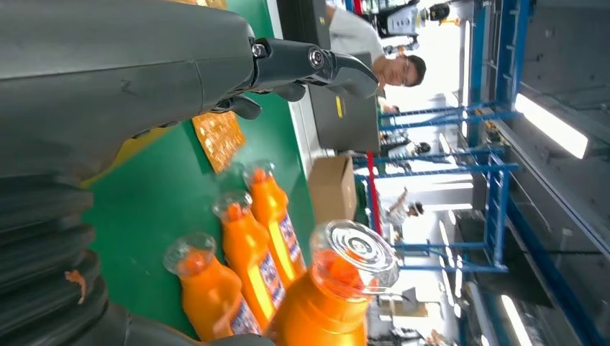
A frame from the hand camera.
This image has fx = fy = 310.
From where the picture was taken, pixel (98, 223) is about 10.9in away.
